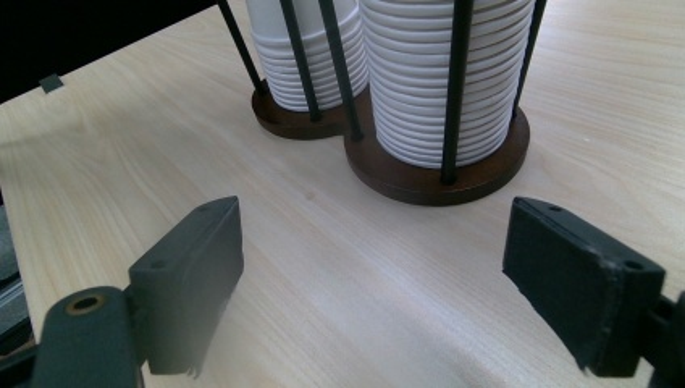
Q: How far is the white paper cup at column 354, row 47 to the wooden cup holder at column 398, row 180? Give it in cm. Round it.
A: 10cm
